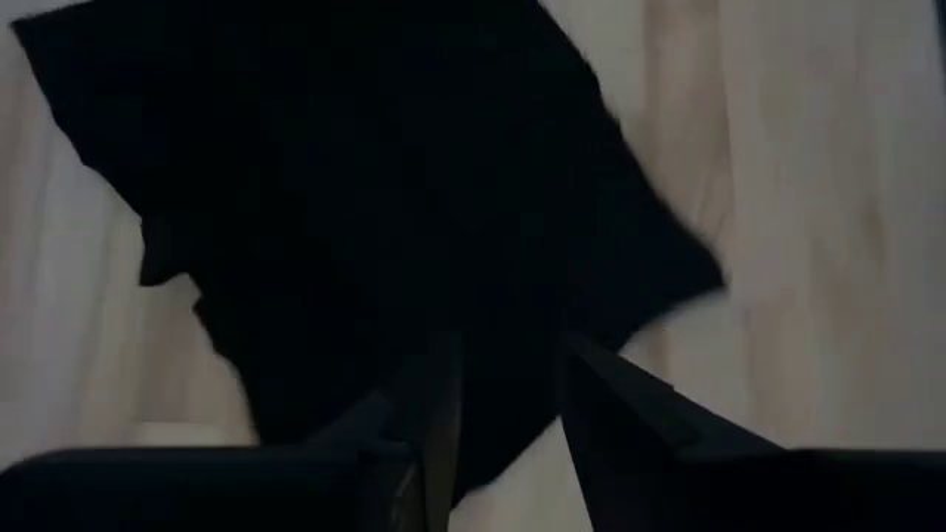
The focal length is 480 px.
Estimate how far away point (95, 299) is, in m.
0.24
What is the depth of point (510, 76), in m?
0.28
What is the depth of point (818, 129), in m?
0.29
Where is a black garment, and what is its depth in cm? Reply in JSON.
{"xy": [362, 155], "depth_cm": 26.0}
